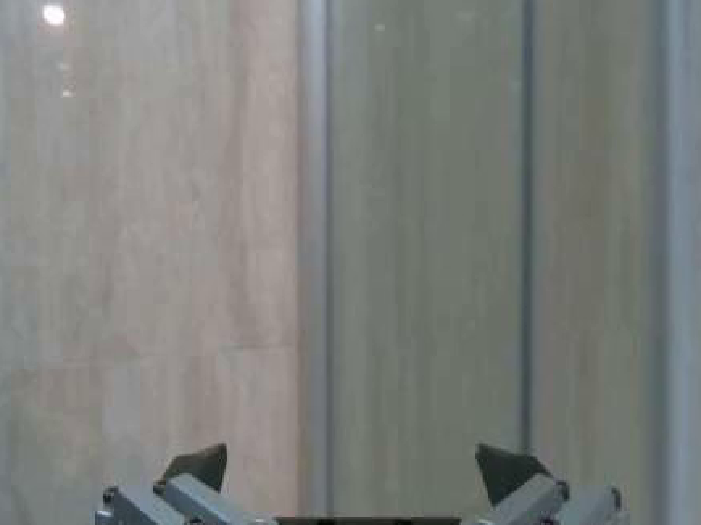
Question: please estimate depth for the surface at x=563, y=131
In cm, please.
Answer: Its depth is about 39.3 centimeters.

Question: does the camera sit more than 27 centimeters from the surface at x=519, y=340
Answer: yes

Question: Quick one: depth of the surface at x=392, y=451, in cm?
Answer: Looks like 58.3 centimeters.

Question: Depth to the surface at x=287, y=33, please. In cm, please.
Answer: It's about 73.0 centimeters away.

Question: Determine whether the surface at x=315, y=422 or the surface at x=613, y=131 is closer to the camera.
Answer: The closer one is the surface at x=613, y=131.

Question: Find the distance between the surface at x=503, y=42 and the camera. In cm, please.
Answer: Looks like 43.6 centimeters.

